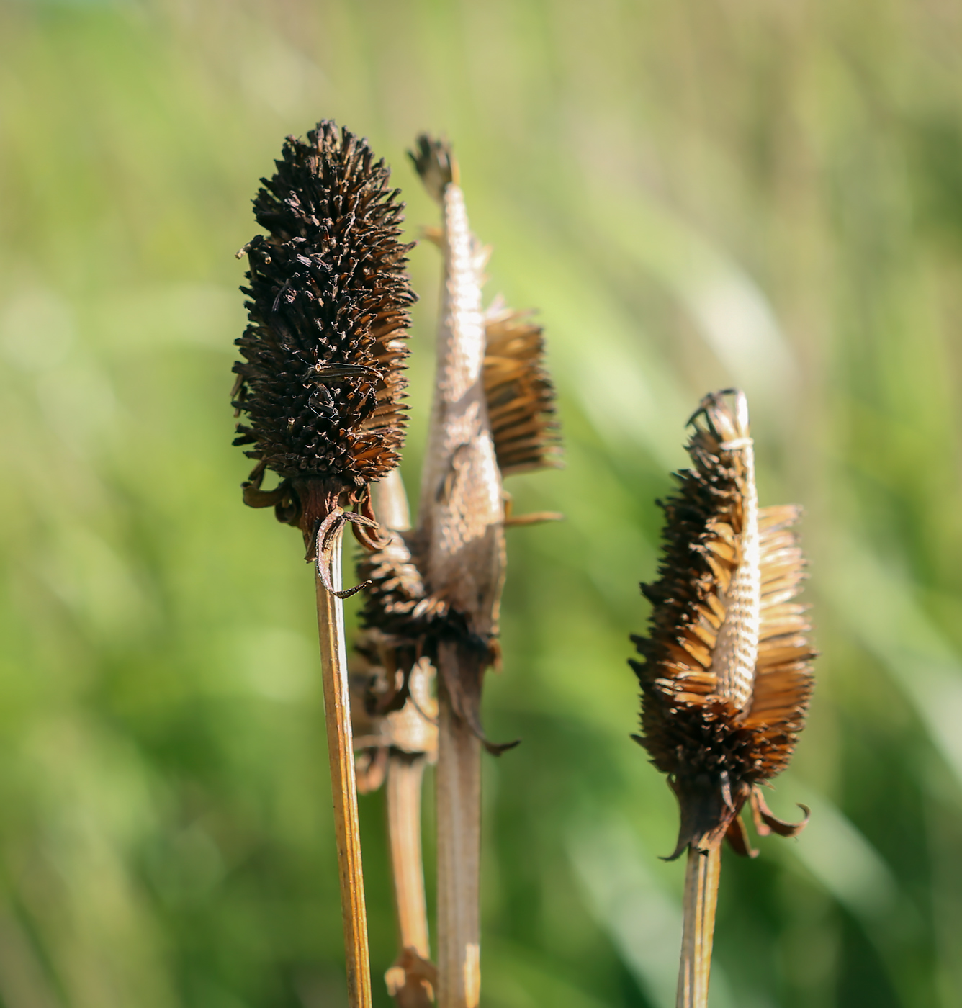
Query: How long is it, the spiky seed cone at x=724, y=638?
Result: 47 mm.
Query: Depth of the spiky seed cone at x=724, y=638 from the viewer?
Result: 154 mm.
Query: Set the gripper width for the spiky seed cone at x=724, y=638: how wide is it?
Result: 18 mm.
